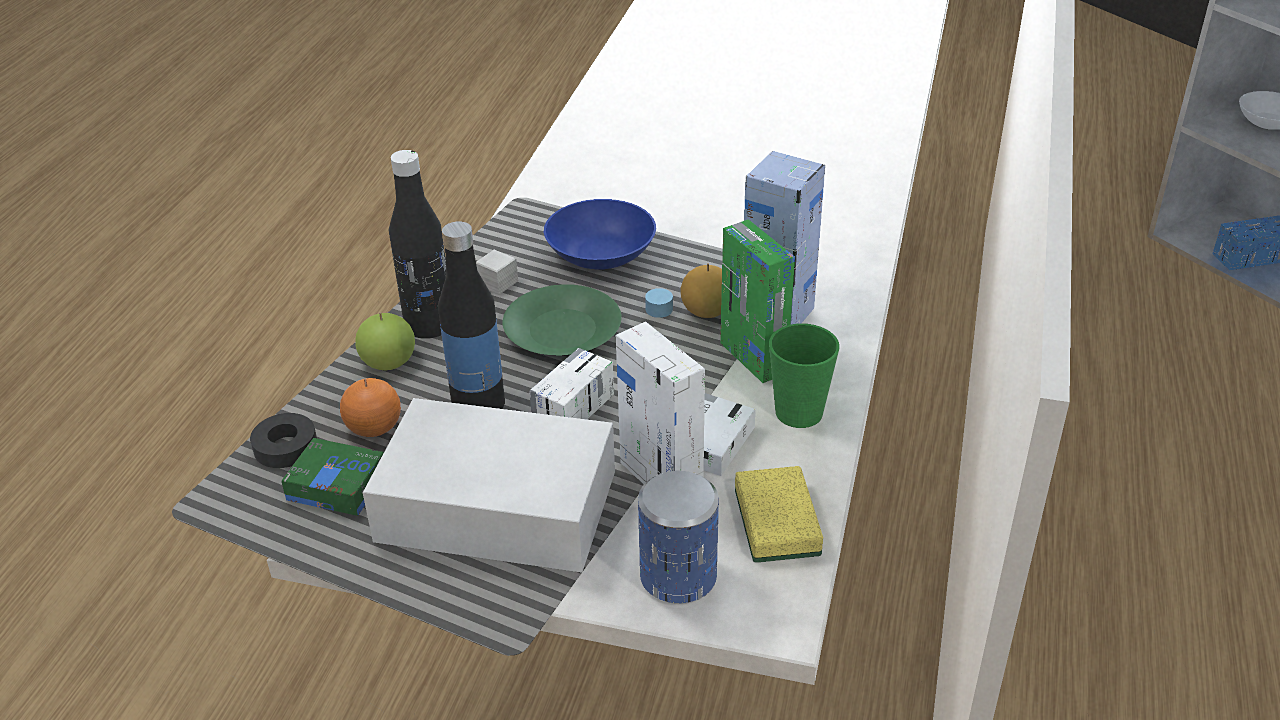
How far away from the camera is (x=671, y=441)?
1.277m

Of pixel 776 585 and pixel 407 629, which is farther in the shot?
pixel 407 629

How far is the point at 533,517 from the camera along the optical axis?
1.237 m

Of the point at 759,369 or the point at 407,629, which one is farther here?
the point at 407,629

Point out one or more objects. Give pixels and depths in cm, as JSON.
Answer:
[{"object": "bottle", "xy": [469, 325], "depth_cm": 137.2}, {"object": "bowl", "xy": [600, 232], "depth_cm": 173.7}]

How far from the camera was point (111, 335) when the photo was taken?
2594mm

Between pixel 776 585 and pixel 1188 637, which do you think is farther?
pixel 1188 637

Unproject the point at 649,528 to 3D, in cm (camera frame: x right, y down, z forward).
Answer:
(0.9, 15.3, 118.8)

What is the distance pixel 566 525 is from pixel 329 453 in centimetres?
29.5

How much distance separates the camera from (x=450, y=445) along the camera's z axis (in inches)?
51.79

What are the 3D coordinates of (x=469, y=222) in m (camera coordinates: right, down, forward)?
(-0.377, -0.304, 2.898)

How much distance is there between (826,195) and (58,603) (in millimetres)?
1336

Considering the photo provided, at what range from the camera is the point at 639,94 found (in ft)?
6.770

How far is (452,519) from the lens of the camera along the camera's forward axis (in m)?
1.262

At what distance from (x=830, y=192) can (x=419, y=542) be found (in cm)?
82.5

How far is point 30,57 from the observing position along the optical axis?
3.606 m

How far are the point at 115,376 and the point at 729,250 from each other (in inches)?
59.65

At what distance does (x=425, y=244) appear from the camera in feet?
4.900
